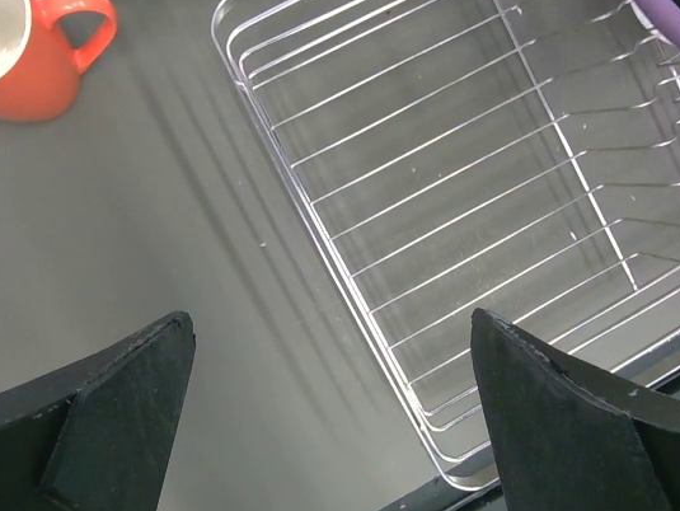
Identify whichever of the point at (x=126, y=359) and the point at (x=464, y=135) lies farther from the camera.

The point at (x=464, y=135).

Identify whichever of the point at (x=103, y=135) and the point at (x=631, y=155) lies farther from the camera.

The point at (x=631, y=155).

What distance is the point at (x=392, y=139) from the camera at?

38.6 centimetres.

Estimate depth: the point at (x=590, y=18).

40.7 centimetres.

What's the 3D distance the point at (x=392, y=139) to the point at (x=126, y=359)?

31.6 centimetres.

